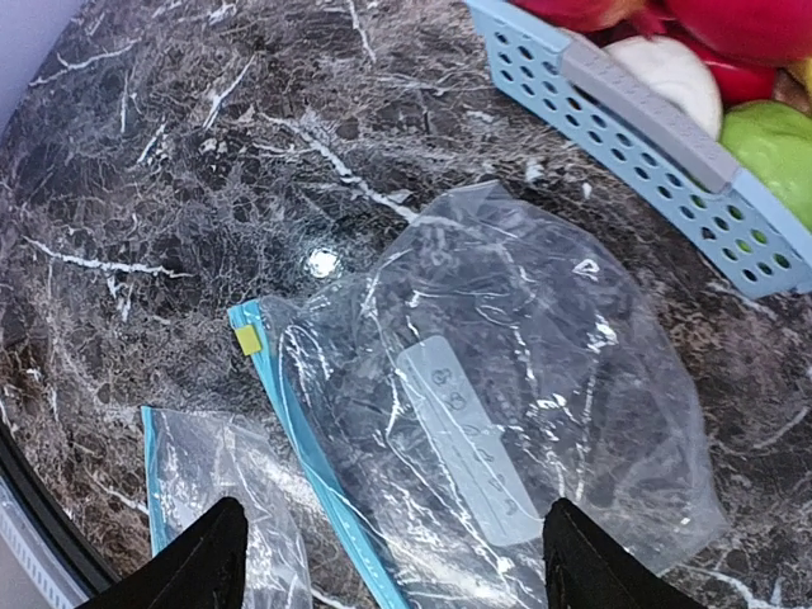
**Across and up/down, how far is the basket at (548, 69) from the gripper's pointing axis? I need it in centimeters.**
Aligning the claw with the basket at (548, 69) in the gripper's frame takes 7.0 centimeters to the right and 11.1 centimeters up.

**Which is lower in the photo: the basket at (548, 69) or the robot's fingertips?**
In the photo, the robot's fingertips appear lower than the basket at (548, 69).

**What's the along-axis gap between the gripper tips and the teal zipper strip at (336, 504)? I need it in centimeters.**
7.7 centimeters more.

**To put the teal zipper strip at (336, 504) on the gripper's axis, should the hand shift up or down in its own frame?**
To aim directly at the teal zipper strip at (336, 504), the end effector must shift, in its own frame, down.

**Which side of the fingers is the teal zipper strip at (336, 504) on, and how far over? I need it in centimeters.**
3.0 centimeters to the left to line up with the teal zipper strip at (336, 504).

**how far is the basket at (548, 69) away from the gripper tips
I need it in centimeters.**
roughly 19.3 centimeters

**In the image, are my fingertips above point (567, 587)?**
Yes.

